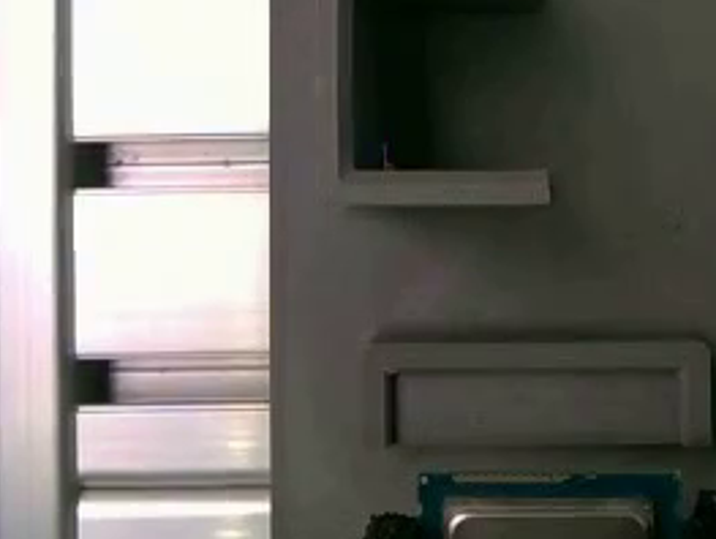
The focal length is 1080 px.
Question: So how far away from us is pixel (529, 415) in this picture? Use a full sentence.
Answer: Pixel (529, 415) appears at a camera distance of 18cm.

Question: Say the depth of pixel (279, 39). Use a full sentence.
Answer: Pixel (279, 39) has a depth from the camera of 20cm.

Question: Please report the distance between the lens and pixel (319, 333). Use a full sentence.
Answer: The distance from the camera to pixel (319, 333) is 20cm.

